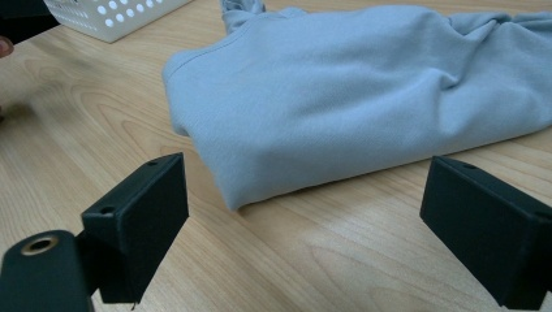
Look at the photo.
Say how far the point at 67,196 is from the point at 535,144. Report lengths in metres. It's about 0.274 metres.
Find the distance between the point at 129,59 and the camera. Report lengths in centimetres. 31.5 centimetres.
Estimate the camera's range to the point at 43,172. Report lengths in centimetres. 20.4 centimetres from the camera.
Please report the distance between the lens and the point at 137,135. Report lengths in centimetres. Roughly 21.4 centimetres from the viewpoint.
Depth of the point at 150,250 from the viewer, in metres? Somewhere near 0.068 metres.
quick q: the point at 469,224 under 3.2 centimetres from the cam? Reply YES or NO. NO
